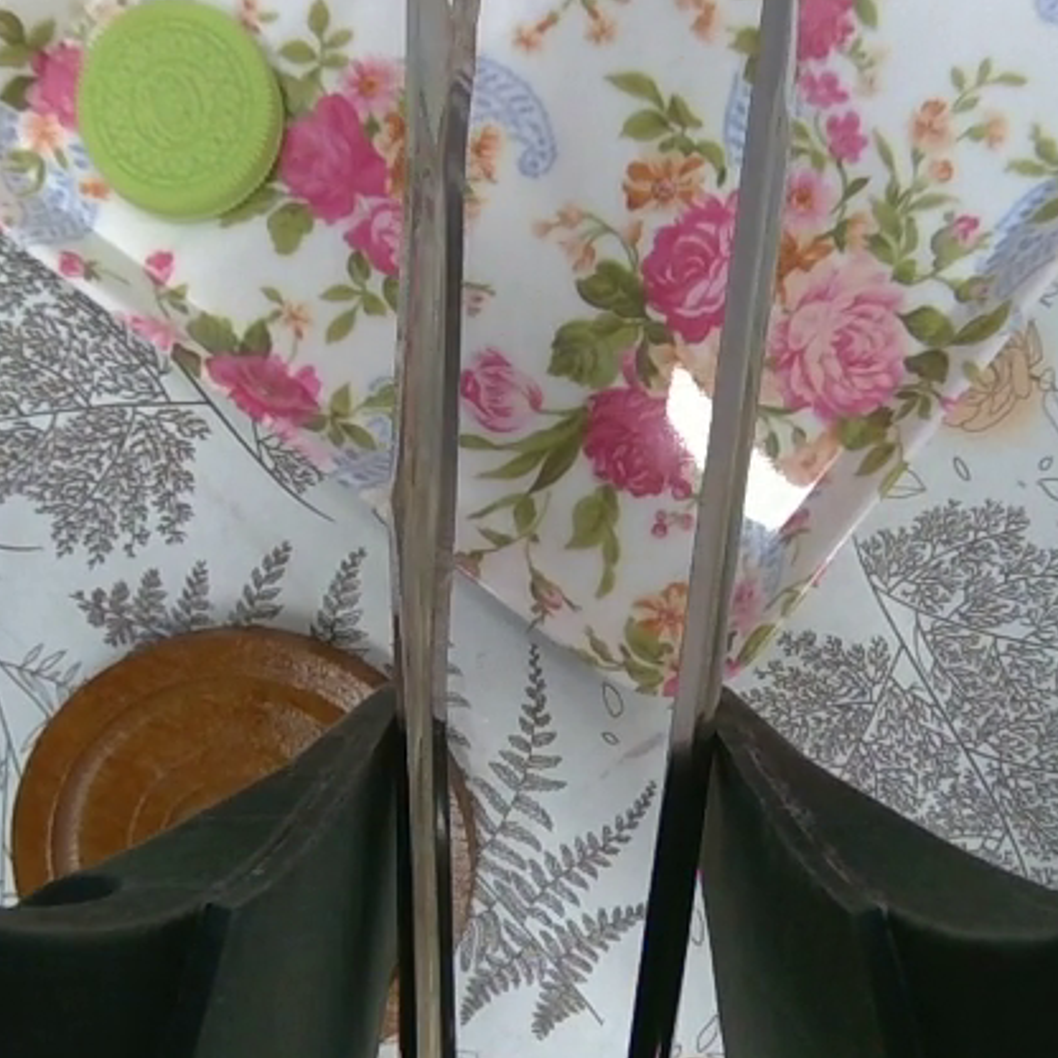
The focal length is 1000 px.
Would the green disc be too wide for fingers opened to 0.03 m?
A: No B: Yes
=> B
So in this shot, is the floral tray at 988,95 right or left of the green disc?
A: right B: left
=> A
